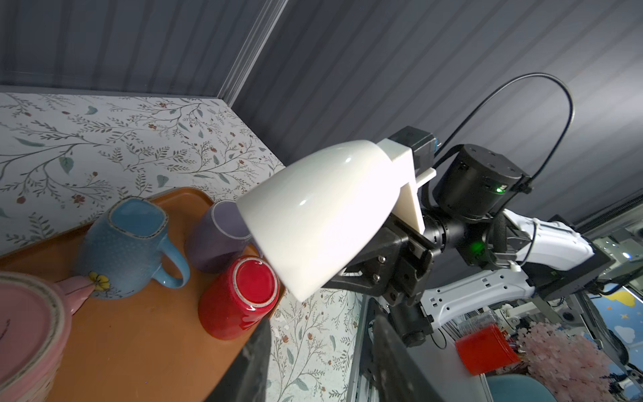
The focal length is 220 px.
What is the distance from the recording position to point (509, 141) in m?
0.595

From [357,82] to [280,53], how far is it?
10.10 inches

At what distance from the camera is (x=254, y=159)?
2.165ft

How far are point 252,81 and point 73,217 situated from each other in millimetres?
608

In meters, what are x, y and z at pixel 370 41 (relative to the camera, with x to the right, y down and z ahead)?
(0.132, -0.404, 0.612)

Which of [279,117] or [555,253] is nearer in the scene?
[555,253]

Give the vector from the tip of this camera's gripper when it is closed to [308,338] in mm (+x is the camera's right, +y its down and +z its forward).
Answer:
(-23, 191, 331)

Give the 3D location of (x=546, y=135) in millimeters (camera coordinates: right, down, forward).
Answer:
(567, -154, 569)

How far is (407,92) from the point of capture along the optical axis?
0.626 metres

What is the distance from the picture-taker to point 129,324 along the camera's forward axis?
0.878 ft

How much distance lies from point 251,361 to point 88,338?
29.8 centimetres

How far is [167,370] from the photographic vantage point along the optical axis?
266 mm

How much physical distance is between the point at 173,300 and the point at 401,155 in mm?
342

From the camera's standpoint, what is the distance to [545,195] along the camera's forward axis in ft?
2.008

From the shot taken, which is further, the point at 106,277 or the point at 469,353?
the point at 469,353

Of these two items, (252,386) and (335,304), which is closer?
(252,386)

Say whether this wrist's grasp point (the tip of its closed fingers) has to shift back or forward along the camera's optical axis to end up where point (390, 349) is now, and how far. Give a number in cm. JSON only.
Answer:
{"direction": "back", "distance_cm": 2.0}

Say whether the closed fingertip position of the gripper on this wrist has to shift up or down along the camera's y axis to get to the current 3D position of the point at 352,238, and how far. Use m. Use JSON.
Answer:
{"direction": "up", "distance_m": 0.030}

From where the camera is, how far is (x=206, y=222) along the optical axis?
33.6 centimetres

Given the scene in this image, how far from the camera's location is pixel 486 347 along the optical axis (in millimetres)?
721

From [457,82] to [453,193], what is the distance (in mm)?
495

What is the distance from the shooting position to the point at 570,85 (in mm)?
525

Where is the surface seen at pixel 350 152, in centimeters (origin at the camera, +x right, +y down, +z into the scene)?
(1.9, -3.0, 15.2)

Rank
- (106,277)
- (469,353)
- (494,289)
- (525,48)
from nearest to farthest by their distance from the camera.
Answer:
(106,277) → (494,289) → (525,48) → (469,353)

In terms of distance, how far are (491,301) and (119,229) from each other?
23.49 inches

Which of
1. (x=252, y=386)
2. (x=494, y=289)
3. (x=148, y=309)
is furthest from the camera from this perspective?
(x=494, y=289)

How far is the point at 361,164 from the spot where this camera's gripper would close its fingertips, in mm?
94
